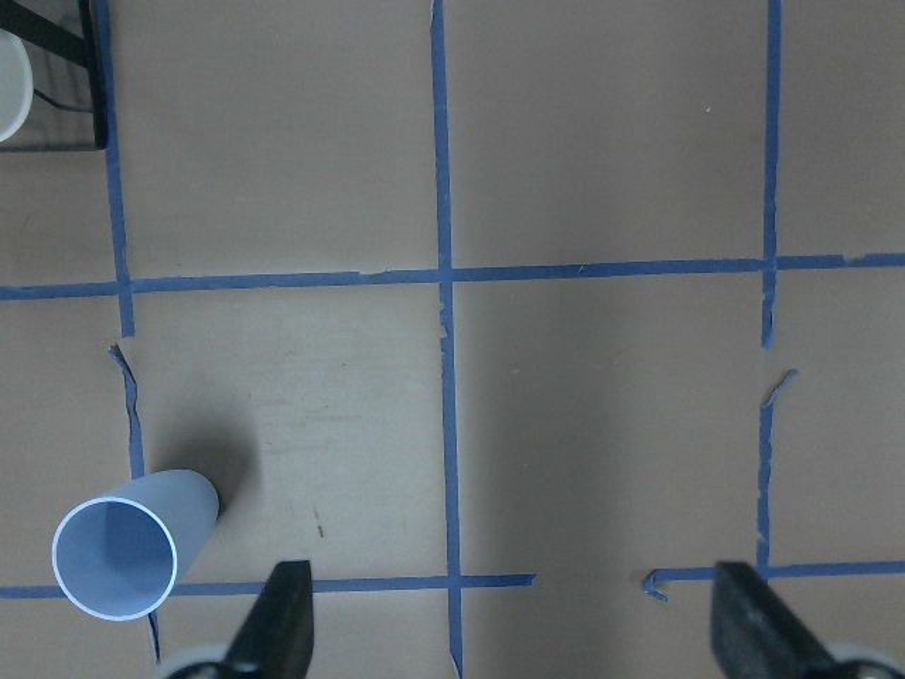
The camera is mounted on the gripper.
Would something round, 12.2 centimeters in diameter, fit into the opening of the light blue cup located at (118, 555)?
No.
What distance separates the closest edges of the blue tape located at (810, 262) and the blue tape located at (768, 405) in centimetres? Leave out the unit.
7.4
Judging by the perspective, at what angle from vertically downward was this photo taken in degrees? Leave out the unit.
7
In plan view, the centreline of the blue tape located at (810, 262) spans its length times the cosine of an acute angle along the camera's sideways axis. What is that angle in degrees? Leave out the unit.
0
